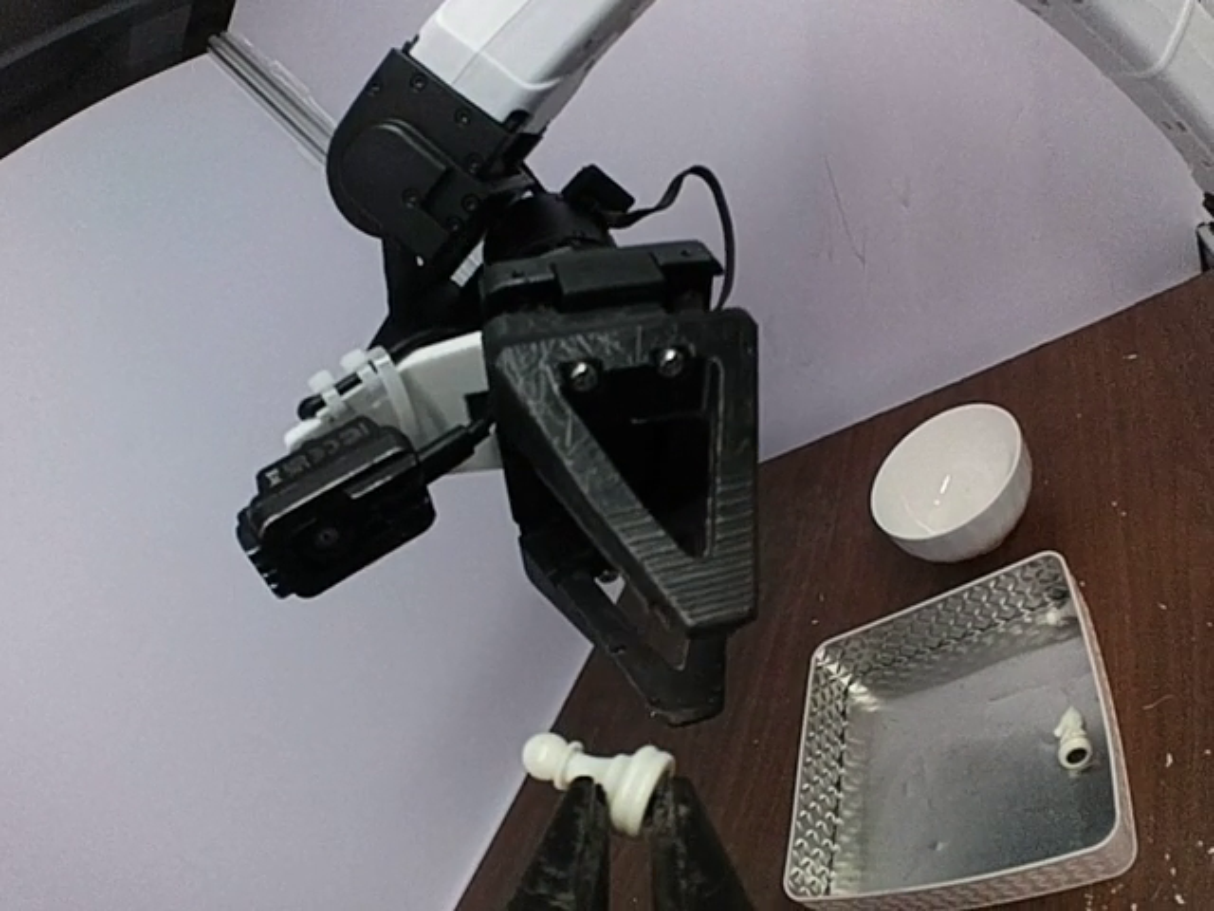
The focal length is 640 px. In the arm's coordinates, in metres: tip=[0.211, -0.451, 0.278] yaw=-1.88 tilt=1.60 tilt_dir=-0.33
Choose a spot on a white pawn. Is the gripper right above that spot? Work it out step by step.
White pawn: at (598, 765)
Going straight down, the gripper lands at: (631, 806)
Error right in the image ≈ 0.003 m
Error up in the image ≈ 0.002 m
Image right, in the arm's axes = (cos(yaw), sin(yaw)) = (cos(-1.88), sin(-1.88)) = (-0.304, -0.953)
Image up, in the arm's axes = (-sin(yaw), cos(yaw)) = (0.953, -0.304)
Move = error right · image right + error up · image up = 0.003 · (-0.304, -0.953) + 0.002 · (0.953, -0.304) = (0.001, -0.003) m
New position = tip + move = (0.211, -0.451) + (0.001, -0.003) = (0.212, -0.454) m
Length of the move = √(0.001² + (-0.003)²) = 0.003 m
Lined up (within 0.02 m)? 0.003 < 0.02, so yes
